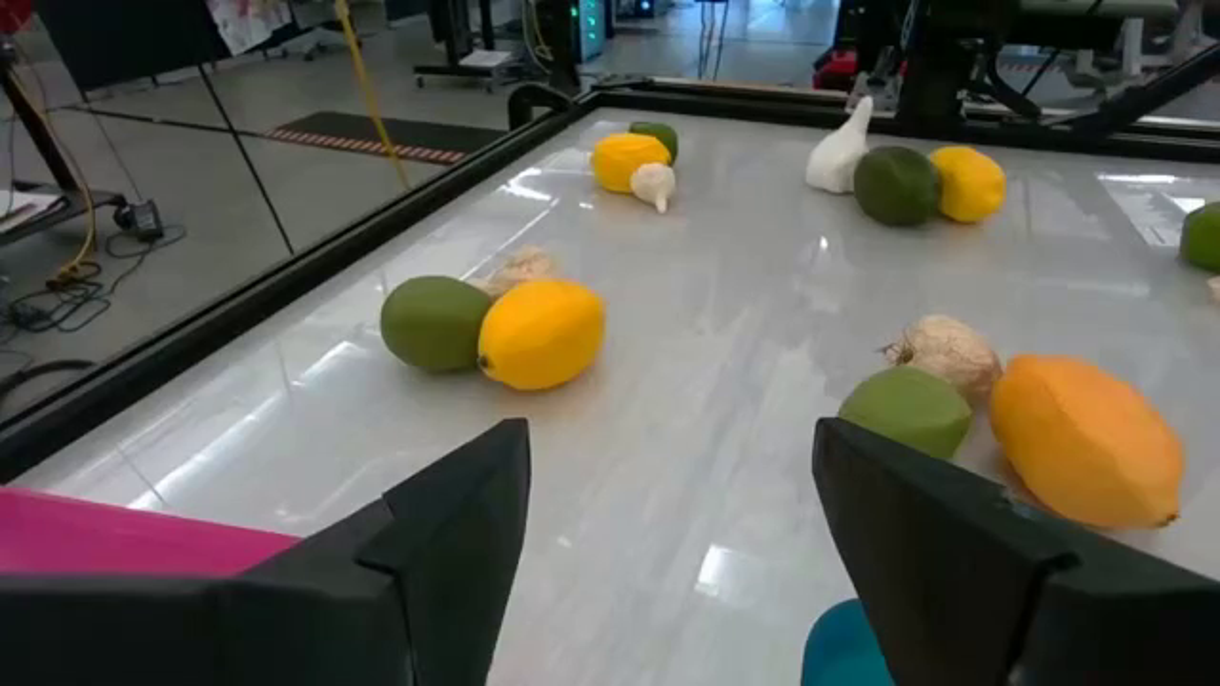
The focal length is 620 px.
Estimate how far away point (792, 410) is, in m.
0.30
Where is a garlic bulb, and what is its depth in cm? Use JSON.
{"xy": [942, 345], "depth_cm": 27.6}
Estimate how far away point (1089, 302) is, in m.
0.37
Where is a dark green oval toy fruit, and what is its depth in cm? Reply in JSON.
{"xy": [896, 180], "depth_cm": 43.8}
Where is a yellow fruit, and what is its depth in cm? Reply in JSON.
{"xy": [1087, 437], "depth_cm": 21.7}
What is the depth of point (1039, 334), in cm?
34.2
